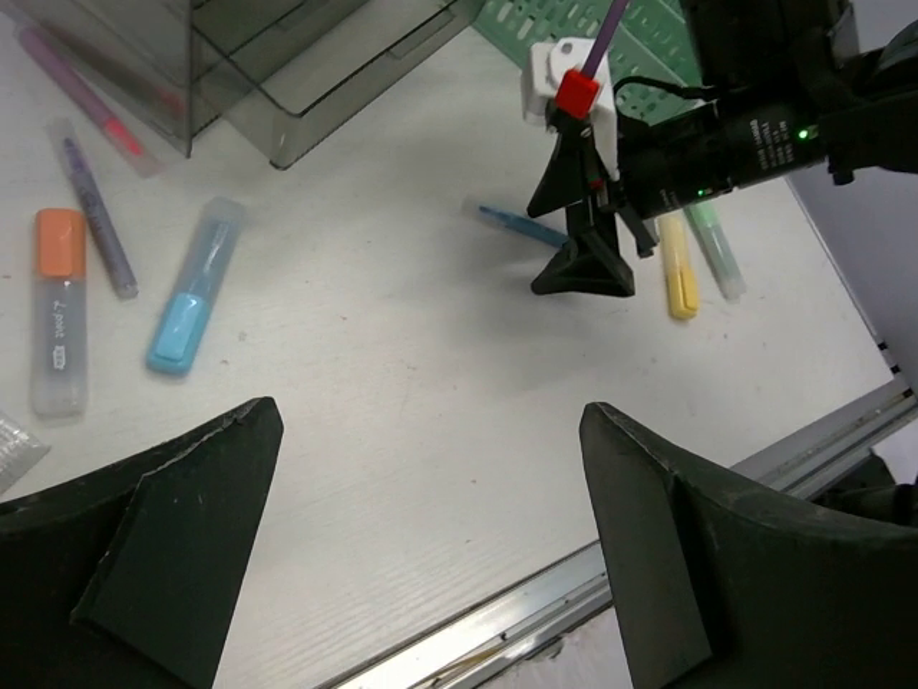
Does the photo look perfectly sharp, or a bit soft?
A bit soft and grainy
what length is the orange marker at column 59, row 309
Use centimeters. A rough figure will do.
12 centimetres
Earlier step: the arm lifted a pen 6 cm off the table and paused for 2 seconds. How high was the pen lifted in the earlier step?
6 cm
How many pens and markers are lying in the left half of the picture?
Four
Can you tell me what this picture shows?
A black robot gripper reaches over a white table scattered with colourful pens and highlighters, with a clear grey container and a green perforated basket at the top.
